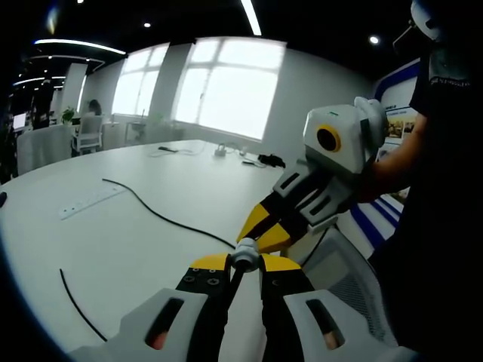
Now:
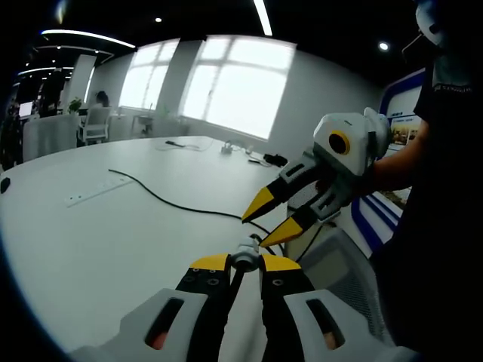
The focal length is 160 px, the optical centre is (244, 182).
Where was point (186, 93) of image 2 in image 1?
[178, 97]
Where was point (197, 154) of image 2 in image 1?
[190, 159]
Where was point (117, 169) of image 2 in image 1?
[110, 178]
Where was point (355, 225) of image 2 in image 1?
[355, 222]
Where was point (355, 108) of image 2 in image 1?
[346, 101]
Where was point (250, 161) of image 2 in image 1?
[244, 163]
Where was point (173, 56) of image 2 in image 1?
[164, 60]
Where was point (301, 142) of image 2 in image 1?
[294, 139]
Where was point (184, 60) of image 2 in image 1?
[174, 64]
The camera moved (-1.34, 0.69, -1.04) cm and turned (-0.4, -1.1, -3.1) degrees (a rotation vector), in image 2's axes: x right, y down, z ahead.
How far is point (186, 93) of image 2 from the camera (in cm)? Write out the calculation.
Match in image 1: (178, 97)
Lens distortion: too large to triangulate
Estimated depth ≈ 264.7 cm
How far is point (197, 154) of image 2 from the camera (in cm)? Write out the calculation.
Match in image 1: (190, 159)
Lens distortion: small
Without the rotation = (190, 159) rotated by (0.4, 1.1, 3.1) degrees = (195, 155)
Parallax in x = 195 − 197 = -2 px, too small to triangulate
Estimated depth ≈ 109.8 cm
